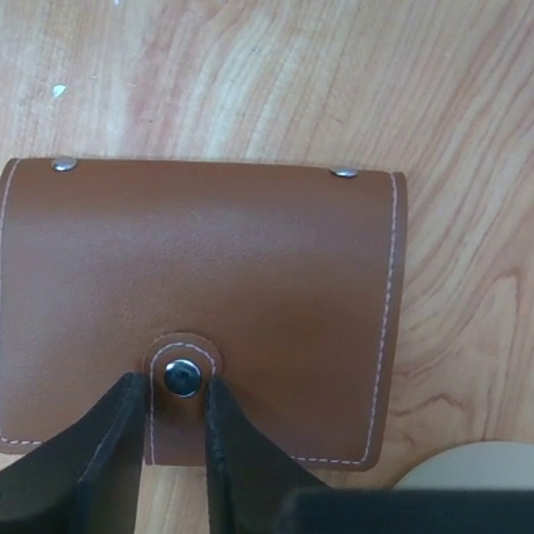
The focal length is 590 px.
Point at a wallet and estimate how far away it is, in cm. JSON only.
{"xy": [209, 268], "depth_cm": 15.0}
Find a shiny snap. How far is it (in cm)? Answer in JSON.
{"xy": [181, 372], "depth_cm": 15.0}
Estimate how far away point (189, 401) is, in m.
0.15
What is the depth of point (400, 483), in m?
0.17
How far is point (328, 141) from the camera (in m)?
0.16
